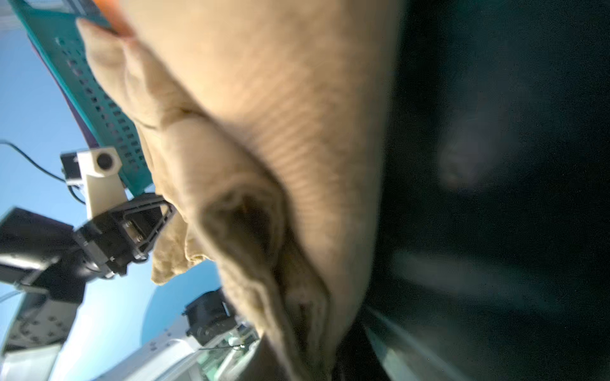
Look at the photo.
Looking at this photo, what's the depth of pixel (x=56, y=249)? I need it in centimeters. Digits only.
25.9

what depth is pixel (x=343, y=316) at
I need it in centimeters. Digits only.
6.8

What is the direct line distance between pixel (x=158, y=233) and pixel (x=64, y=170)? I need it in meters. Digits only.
0.123

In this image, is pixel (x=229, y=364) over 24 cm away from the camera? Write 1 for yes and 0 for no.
1

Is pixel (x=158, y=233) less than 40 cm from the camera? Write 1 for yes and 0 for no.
1

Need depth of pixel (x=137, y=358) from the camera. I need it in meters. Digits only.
0.411

